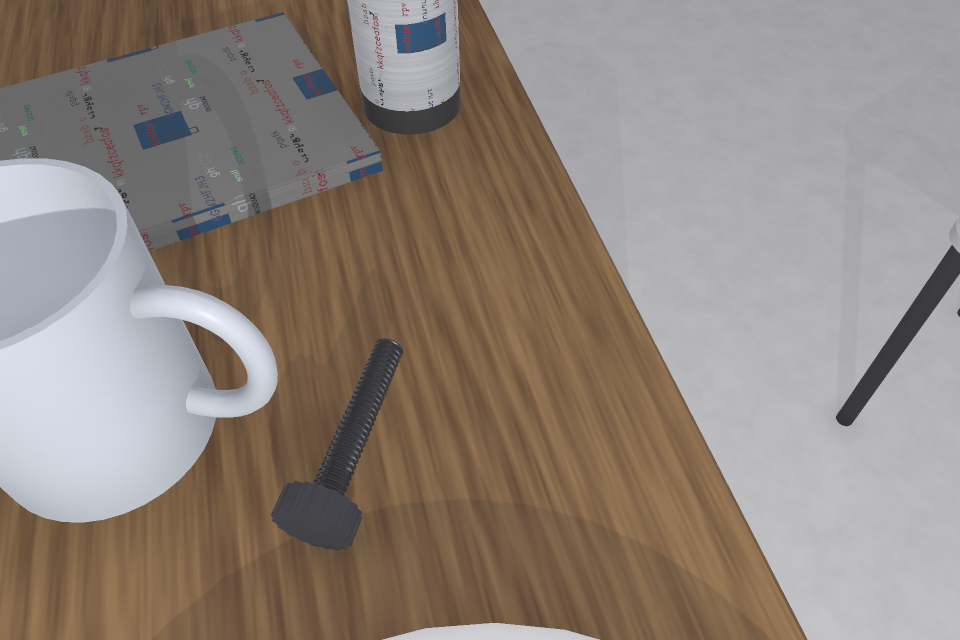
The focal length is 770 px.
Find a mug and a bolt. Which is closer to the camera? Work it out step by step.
Mug: at (104, 354), depth ≈ 22.8 cm
Bolt: at (326, 500), depth ≈ 25.2 cm
Compare the depths: 22.8 < 25.2
Closer to the camera: mug
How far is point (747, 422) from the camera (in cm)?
134.4
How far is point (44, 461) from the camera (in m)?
0.24
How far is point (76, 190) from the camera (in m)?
0.26
